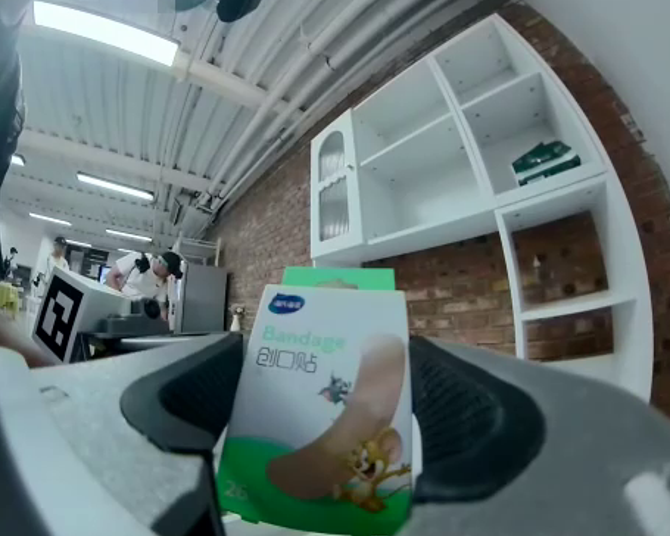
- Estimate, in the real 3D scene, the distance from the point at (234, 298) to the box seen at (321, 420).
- Around 280.2cm.
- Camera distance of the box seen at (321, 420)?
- Around 8.0cm.
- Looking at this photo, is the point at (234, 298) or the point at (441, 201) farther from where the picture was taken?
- The point at (234, 298).
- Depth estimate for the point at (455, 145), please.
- Around 67.5cm.
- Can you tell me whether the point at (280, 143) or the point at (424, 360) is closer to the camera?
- The point at (424, 360).
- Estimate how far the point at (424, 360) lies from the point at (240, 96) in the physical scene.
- Around 225.1cm.
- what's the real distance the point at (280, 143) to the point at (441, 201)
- Around 170.6cm.
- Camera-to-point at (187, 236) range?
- Around 468.2cm.
